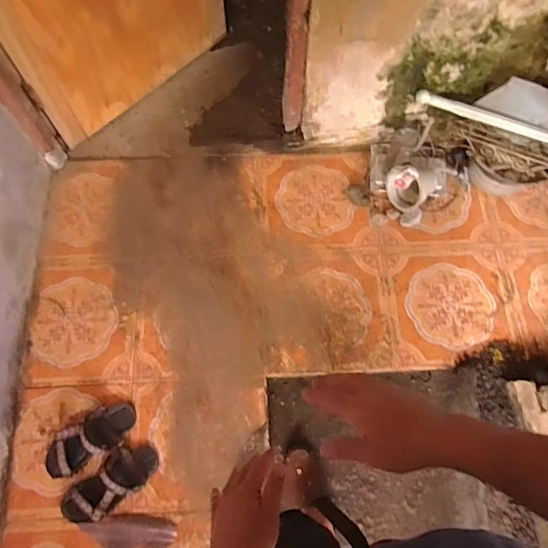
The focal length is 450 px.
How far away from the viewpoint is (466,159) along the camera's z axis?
1.581 meters

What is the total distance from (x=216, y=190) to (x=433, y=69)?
0.794 m

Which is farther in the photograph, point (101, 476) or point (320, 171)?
point (320, 171)

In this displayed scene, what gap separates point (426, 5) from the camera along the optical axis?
116.6cm

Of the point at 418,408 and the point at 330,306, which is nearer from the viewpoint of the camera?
the point at 418,408

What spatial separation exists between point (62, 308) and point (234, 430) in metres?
0.661

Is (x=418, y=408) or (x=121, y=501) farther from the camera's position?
(x=121, y=501)

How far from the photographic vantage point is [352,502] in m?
1.282

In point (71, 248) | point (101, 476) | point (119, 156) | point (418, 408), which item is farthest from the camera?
point (119, 156)

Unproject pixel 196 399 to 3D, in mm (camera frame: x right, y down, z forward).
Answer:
(-230, 372, 1347)

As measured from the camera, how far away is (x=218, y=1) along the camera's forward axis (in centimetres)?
175.6

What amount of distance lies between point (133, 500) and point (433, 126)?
1.487 meters

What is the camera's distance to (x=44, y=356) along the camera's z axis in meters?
1.393

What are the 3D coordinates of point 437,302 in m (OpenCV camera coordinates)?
(0.525, 0.091, 1.463)

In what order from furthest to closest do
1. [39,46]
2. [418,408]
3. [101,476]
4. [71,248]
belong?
[71,248], [39,46], [101,476], [418,408]

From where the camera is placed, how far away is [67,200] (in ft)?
5.208

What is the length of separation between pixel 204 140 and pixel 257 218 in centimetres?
39.3

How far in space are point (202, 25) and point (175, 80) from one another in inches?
8.91

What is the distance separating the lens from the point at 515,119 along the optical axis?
141.7 centimetres

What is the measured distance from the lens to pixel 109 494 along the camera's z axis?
1.188m

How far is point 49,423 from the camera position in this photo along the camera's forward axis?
4.318 ft

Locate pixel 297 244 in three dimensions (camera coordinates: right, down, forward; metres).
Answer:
(0.081, -0.098, 1.535)

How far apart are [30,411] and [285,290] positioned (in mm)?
844
